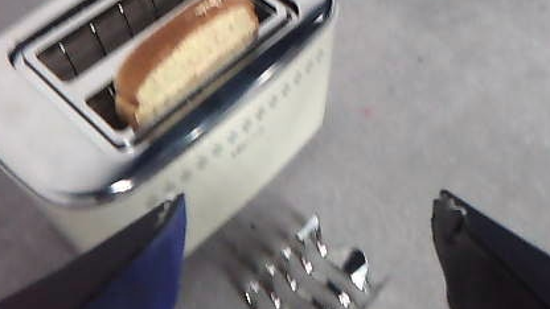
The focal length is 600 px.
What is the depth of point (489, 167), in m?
0.570
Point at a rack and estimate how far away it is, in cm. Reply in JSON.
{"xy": [304, 304], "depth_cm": 49.2}
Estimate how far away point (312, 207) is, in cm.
54.0
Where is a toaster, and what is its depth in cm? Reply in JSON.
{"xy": [263, 132], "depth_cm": 44.6}
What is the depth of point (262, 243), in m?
0.519
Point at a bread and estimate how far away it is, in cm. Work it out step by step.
Position in the image: (185, 54)
Opposite edges: (117, 108), (249, 1)
Span in the image = √((249 − 117)² + (108 − 1)²) = 170 px
Physical span ≈ 10.5 cm
Depth = focal length × physical span / span in the image = 600 × 10.5 / 170 = 37.1 cm
